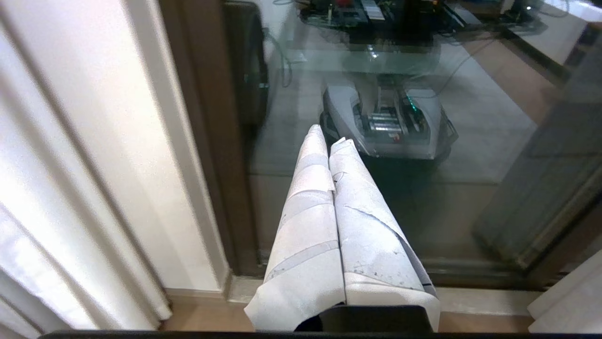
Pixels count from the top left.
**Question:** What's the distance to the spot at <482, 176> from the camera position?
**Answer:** The camera depth at the spot at <482, 176> is 75.9 cm.

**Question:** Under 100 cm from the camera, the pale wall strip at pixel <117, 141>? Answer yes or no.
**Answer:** Yes.

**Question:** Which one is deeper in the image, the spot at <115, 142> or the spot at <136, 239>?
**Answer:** Comparing how far the spot at <136, 239> and the spot at <115, 142> are from the camera, the farther is the spot at <136, 239>.

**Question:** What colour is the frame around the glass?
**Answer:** Dark brown

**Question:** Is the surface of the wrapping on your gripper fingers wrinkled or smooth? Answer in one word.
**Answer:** Wrinkled

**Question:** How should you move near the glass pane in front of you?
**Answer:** Move slowly and avoid bumping the glass with your gripper fingers.

